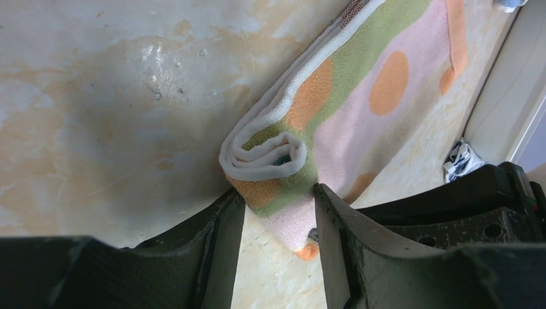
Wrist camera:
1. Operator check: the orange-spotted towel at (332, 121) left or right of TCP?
Right
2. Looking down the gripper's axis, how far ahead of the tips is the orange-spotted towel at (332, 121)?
0.04 meters
